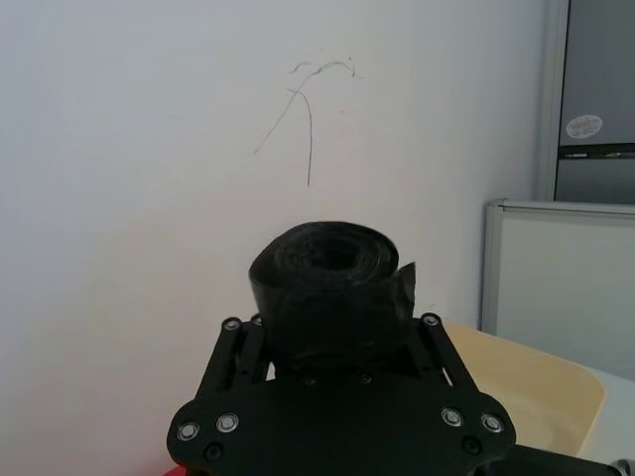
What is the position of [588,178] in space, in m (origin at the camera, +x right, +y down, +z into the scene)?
(0.679, -0.154, 0.964)

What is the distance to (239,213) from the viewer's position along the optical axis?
39.6 cm

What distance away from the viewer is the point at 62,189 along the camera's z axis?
28.3cm

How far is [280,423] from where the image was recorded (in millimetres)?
109

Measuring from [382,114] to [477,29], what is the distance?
0.304m

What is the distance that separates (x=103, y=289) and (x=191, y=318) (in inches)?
3.53

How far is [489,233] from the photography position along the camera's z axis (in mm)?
834

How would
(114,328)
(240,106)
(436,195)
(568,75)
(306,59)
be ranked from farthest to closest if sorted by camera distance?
(568,75) > (436,195) > (306,59) > (240,106) > (114,328)

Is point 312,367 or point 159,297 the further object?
point 159,297

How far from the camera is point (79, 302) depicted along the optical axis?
1.000ft

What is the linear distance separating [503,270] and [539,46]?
1.689 ft

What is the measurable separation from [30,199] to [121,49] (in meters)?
0.130

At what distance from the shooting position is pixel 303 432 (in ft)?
0.343

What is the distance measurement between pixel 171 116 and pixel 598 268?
0.774 metres

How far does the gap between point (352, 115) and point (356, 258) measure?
1.256ft

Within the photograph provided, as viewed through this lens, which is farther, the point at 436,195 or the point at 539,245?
the point at 539,245

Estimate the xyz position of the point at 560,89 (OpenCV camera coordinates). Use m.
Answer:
(0.591, -0.364, 0.938)

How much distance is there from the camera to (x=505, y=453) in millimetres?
95

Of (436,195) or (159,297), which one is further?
(436,195)

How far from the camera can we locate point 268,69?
0.387 m

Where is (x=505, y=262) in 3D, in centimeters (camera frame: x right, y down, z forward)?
(40.3, 4.9, 82.8)

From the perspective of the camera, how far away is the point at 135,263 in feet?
1.084

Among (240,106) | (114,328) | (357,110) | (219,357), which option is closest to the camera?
(219,357)
